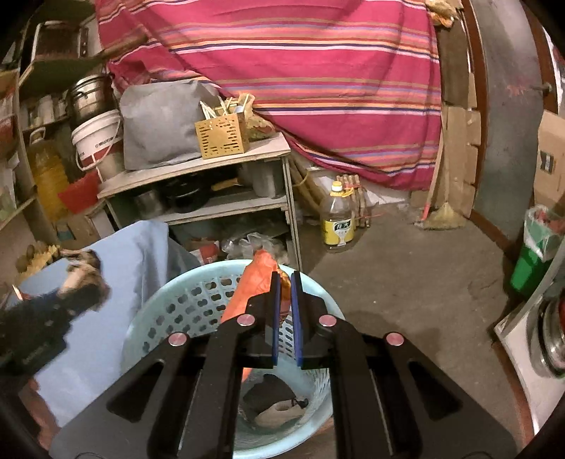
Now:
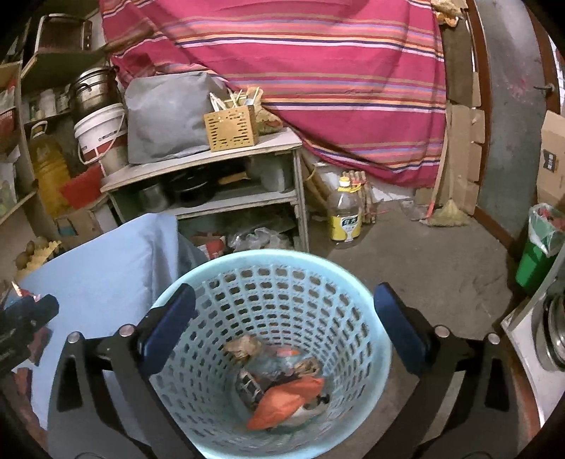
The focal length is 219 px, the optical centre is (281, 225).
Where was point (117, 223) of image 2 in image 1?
[114, 229]
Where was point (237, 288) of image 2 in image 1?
[218, 296]
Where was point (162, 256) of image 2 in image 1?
[152, 263]
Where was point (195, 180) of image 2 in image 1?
[188, 186]
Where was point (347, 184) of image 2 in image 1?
[339, 188]
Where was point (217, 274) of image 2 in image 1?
[199, 282]
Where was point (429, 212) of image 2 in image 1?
[424, 214]
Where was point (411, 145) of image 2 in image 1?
[406, 148]
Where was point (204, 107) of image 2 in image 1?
[195, 115]
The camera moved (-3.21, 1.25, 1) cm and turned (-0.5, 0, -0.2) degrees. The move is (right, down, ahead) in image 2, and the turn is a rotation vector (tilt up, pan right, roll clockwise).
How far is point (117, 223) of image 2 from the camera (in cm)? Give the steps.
Match in image 1: (114, 229)
Lens distortion: too large to triangulate
Depth by eye ≈ 73.5 cm
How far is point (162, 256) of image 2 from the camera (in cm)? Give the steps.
Match in image 1: (152, 263)
Lens distortion: too large to triangulate
Depth by eye ≈ 36.4 cm
